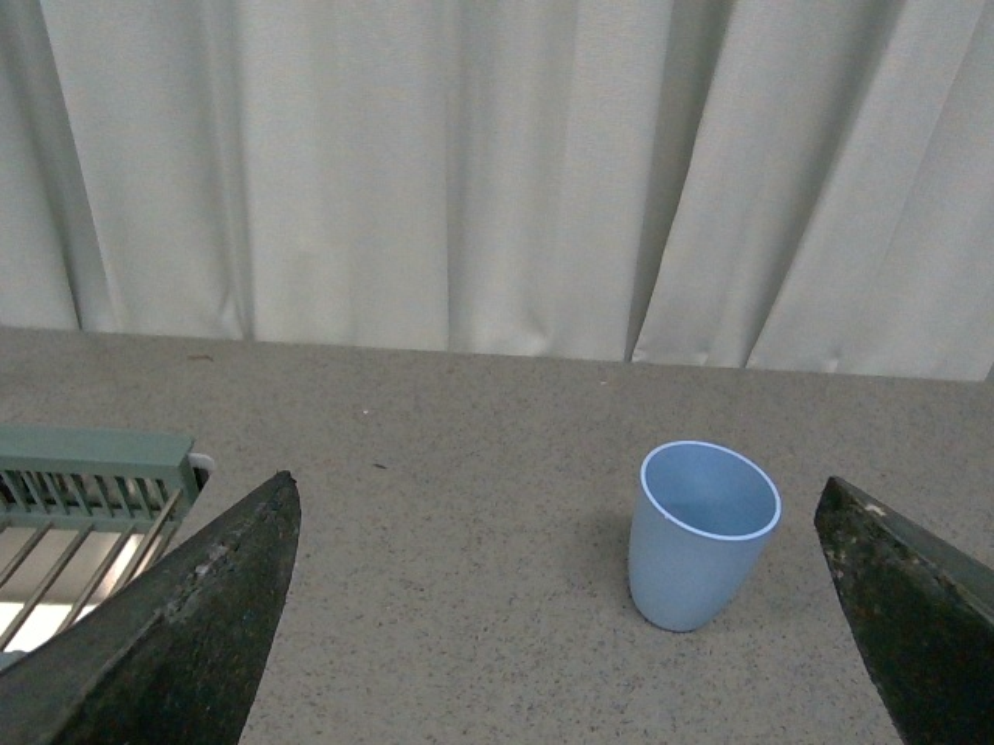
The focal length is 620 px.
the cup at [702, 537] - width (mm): 75
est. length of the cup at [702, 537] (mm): 117
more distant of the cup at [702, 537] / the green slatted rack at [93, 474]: green slatted rack
